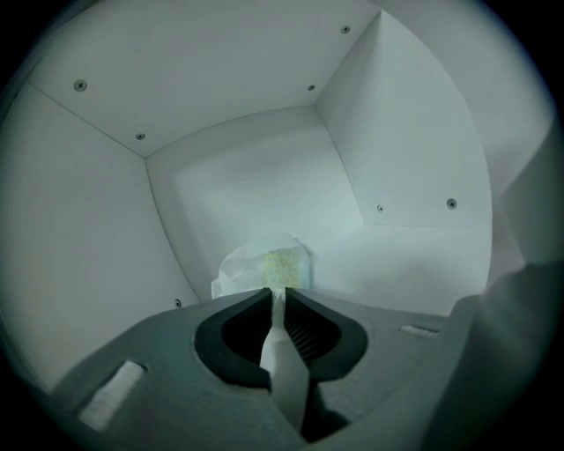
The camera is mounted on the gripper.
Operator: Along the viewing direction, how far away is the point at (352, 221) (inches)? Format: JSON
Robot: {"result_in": 10.8}
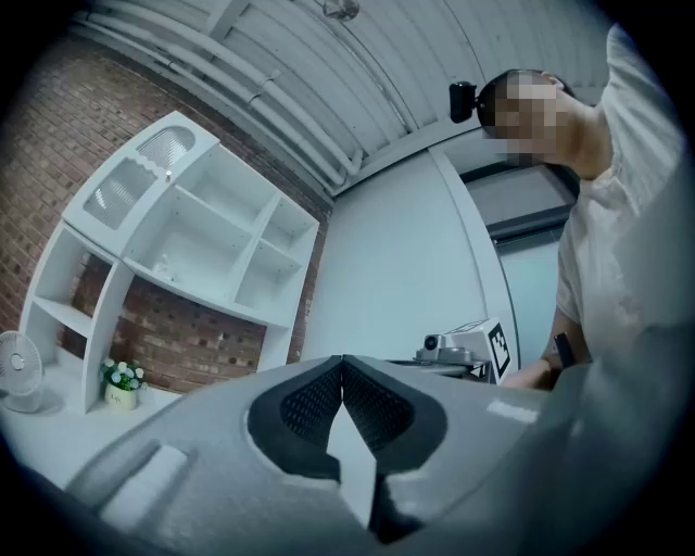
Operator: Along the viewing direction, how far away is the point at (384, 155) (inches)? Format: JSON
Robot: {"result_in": 50.5}
